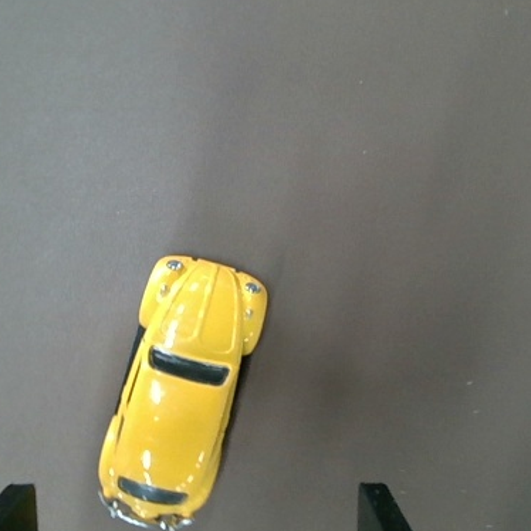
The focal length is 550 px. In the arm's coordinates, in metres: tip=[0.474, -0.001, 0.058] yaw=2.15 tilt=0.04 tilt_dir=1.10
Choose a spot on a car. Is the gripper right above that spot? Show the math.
Car: pixel (183, 393)
Spot straight below the gripper: (202, 446)
Error right in the picture ≈ -0.006 m
Error up in the picture ≈ 0.020 m
Picture right, in the arm's axes = (cos(yaw), sin(yaw)) = (cos(2.15), sin(2.15)) = (-0.547, 0.837)
Picture up, in the arm's axes = (-sin(yaw), cos(yaw)) = (-0.837, -0.547)
Move = error right × picture right + error up × picture up = -0.006 × (-0.547, 0.837) + 0.020 × (-0.837, -0.547) = (-0.013, -0.016) m
New position = tip + move = (0.474, -0.001) + (-0.013, -0.016) = (0.461, -0.017) m
Distance to move = √((-0.013)² + (-0.016)²) = 0.021 m
Lined up (within 0.02 m)? 0.021 ≥ 0.02, so no
